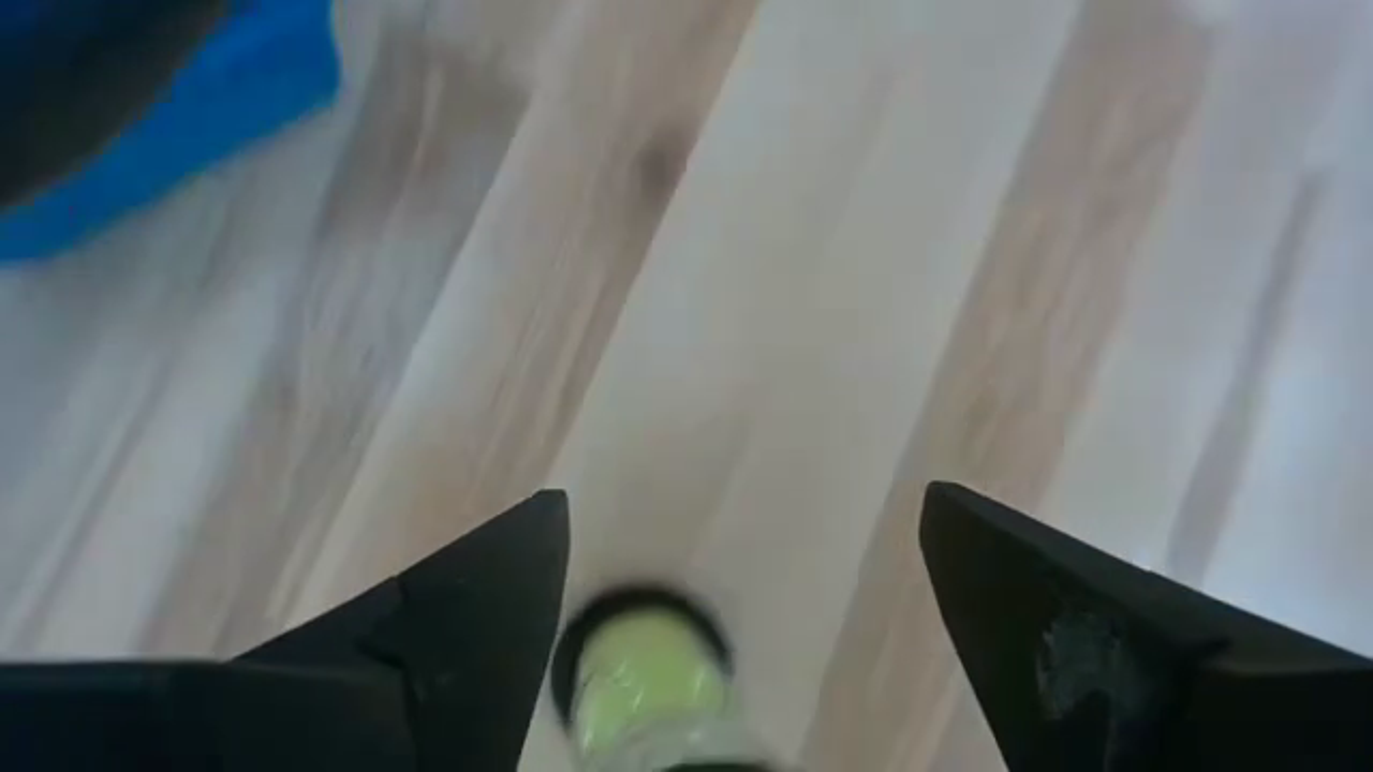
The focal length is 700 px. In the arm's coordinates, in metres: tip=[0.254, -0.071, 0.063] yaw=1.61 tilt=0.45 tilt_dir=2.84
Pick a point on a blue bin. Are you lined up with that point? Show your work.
Blue bin: at (260, 76)
Where the gripper would land: (684, 485)
Error right in the image ≈ -0.089 m
Error up in the image ≈ 0.082 m
Image right, in the arm's axes = (cos(yaw), sin(yaw)) = (cos(1.61), sin(1.61)) = (-0.039, 0.999)
Image up, in the arm's axes = (-sin(yaw), cos(yaw)) = (-0.999, -0.039)
Move = error right * image right + error up * image up = -0.089 * (-0.039, 0.999) + 0.082 * (-0.999, -0.039) = (-0.078, -0.092) m
Goal = tip + move = (0.254, -0.071) + (-0.078, -0.092) = (0.176, -0.163) m
Length of the move = sqrt((-0.078)^2 + (-0.092)^2) = 0.121 m
Lined up (within 0.02 m)? 0.121 >= 0.02, so no
